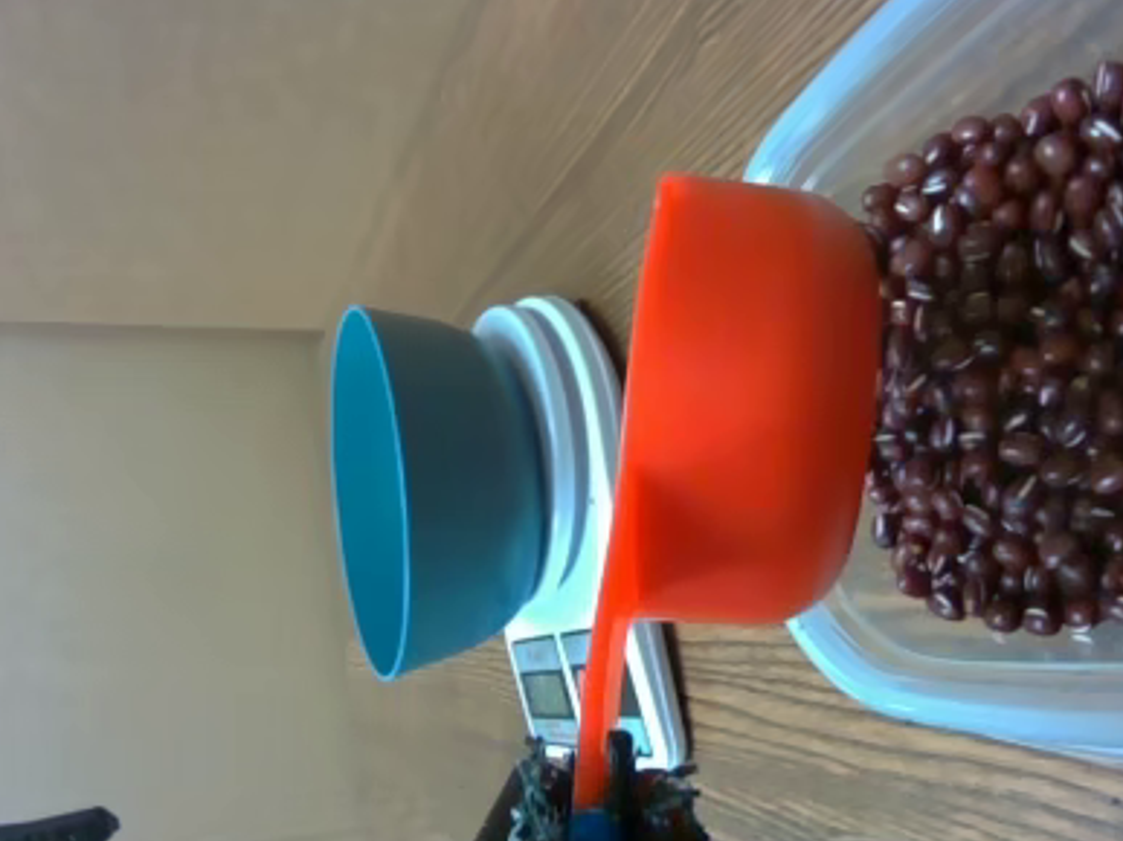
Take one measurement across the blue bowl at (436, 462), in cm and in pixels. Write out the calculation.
Real size: about 13.8 cm
Opposite edges: (424, 320), (452, 655)
Apparent size = sqrt((452 - 424)^2 + (655 - 320)^2) = 336 px
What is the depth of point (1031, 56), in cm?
15.3
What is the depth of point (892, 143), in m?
0.173
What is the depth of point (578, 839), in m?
0.075
